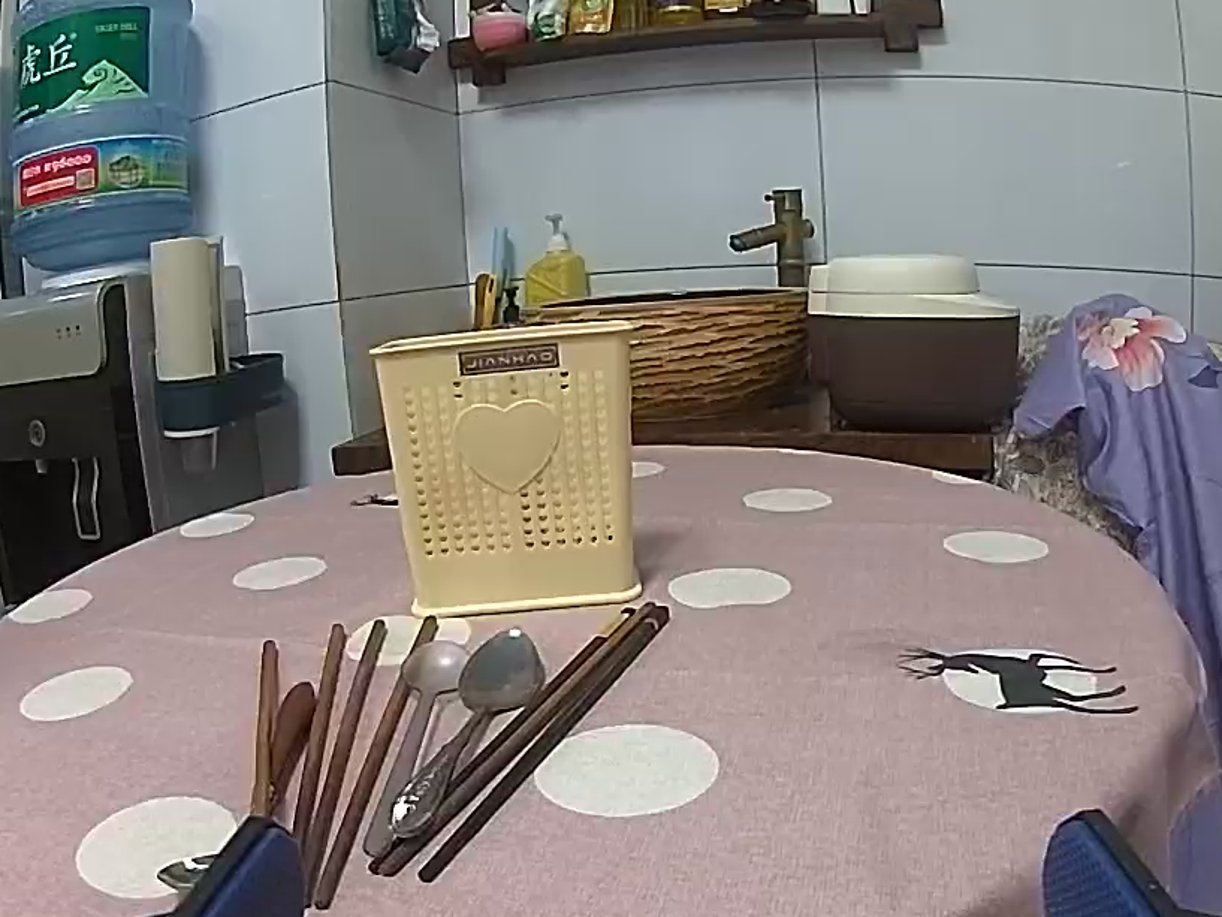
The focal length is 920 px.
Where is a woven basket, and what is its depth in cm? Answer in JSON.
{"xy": [706, 352], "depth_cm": 103.7}
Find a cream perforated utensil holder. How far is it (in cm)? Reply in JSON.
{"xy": [506, 427], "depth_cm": 49.1}
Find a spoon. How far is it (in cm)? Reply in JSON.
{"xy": [431, 669], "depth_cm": 42.9}
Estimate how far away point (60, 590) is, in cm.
61.0
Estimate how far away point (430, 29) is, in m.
1.139
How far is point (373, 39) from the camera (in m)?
1.116
